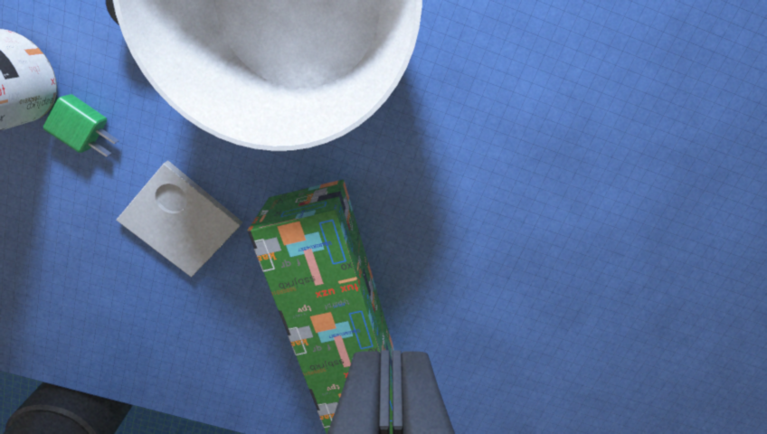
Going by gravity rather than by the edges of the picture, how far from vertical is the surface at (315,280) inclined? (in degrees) 90
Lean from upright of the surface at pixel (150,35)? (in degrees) 11
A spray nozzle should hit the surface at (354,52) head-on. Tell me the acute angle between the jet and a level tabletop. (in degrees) 90
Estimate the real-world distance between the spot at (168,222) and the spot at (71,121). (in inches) 4
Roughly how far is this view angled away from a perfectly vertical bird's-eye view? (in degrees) 22
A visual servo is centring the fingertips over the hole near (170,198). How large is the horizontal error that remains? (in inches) 7
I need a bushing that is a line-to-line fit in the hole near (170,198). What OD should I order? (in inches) 1
